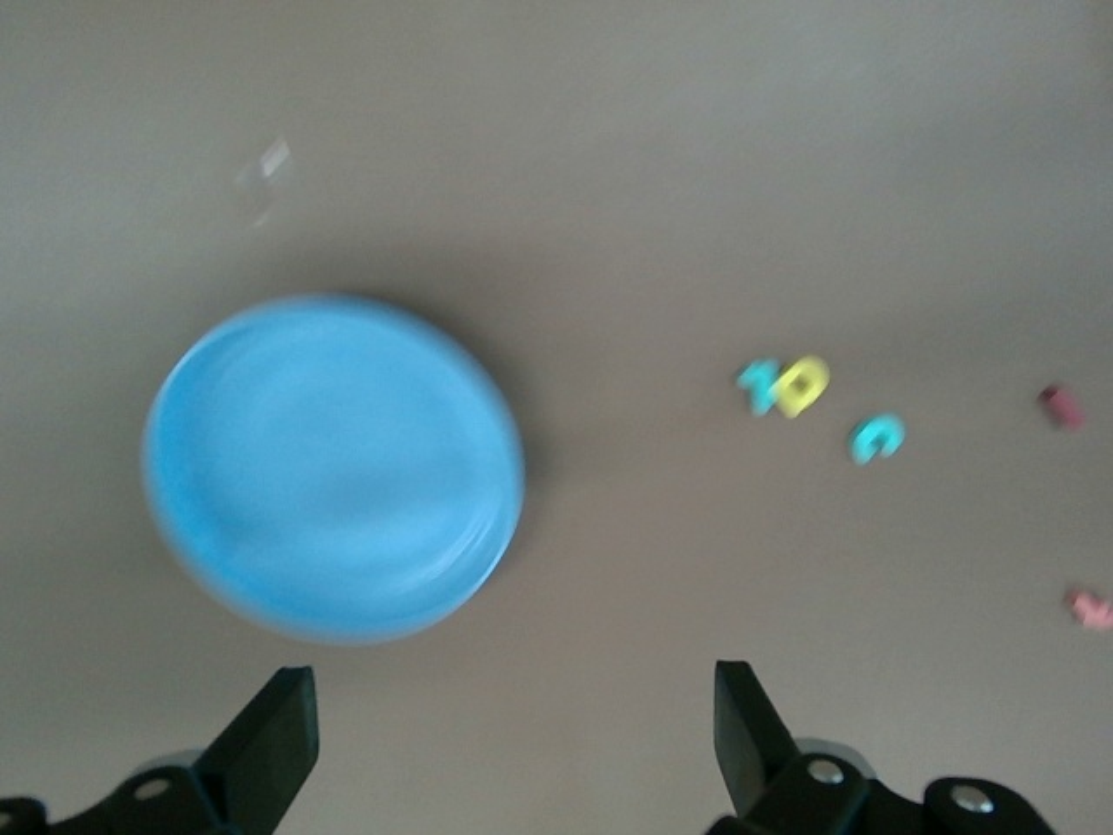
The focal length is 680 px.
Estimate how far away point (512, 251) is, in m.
0.346
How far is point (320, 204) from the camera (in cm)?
33.5
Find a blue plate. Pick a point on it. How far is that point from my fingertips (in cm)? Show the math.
Where the fingertips would meet: pixel (519, 679), depth ≈ 16.4 cm
Blue plate: pixel (334, 474), depth ≈ 38.0 cm
Ahead = object depth - fingertip depth = 38.0 - 16.4 = 21.6 cm
Right of the fingertips ≈ -11.8 cm
Down from the fingertips ≈ -3.5 cm
Distance = √(ahead² + right² + down²) = √(21.6² + (-11.8)² + (-3.5)²) = 24.9 cm
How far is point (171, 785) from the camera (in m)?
0.103
